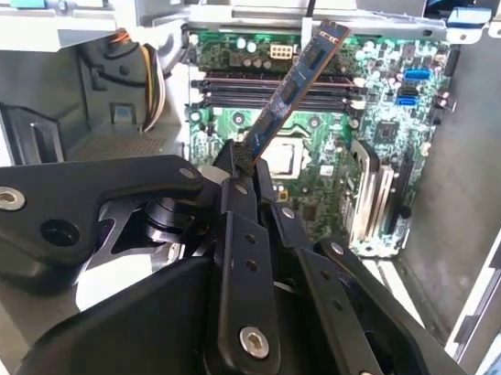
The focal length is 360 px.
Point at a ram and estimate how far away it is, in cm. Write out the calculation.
Position in the image: (299, 82)
Edges: (251, 149), (337, 24)
Apparent size = √((337 - 251)² + (149 - 24)²) = 152 px
Real size ≈ 5.9 cm
Distance from the camera = focal length · real size / apparent size = 360 · 5.9 / 152 = 14.0 cm
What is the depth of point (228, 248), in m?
0.085
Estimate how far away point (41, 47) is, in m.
0.200
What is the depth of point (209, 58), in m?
0.336
